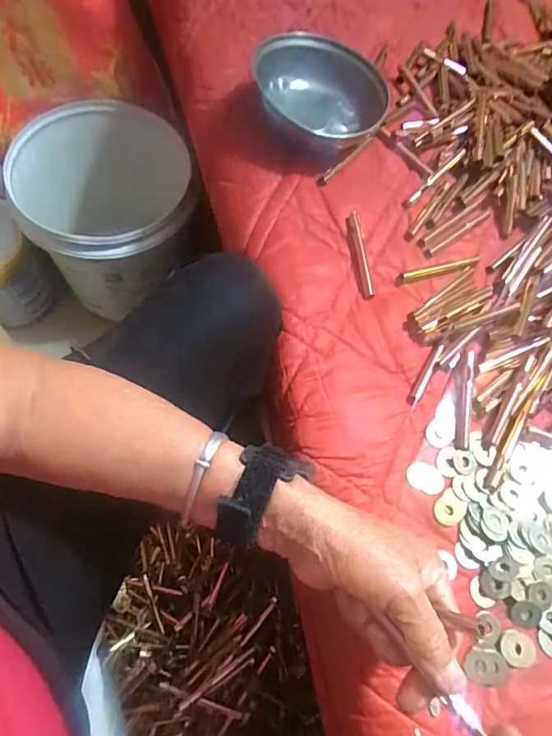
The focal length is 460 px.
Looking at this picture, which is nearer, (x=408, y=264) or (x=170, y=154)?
(x=408, y=264)

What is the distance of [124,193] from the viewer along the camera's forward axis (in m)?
0.86

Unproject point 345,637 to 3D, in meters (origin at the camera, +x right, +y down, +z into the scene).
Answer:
(0.050, 0.194, 0.331)

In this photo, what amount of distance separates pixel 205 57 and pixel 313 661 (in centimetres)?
64.2

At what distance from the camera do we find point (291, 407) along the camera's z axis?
1.268 feet

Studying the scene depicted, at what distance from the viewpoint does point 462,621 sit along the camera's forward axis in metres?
0.25

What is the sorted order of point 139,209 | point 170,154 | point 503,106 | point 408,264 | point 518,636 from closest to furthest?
point 518,636 < point 408,264 < point 503,106 < point 170,154 < point 139,209

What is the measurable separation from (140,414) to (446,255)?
34.0 cm

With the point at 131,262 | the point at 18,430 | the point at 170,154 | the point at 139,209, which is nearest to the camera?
the point at 18,430

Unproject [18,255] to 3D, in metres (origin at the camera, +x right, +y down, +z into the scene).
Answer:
(-0.427, -0.187, 0.762)

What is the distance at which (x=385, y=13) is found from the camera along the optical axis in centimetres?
55.5

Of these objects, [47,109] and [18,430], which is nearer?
[18,430]

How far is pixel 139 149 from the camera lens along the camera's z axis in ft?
2.46

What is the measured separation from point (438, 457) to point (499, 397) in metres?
0.08

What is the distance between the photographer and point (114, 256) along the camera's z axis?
25.56 inches

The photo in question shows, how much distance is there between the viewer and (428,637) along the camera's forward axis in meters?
0.24

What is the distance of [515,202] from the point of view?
480 millimetres

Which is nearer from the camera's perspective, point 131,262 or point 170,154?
point 131,262

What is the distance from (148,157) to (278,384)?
0.57 meters

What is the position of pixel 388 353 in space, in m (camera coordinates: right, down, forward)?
(0.101, -0.013, 0.412)

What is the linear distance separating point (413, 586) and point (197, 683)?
404 mm

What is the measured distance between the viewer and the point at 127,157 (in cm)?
76.3

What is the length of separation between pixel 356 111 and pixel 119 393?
0.40 m
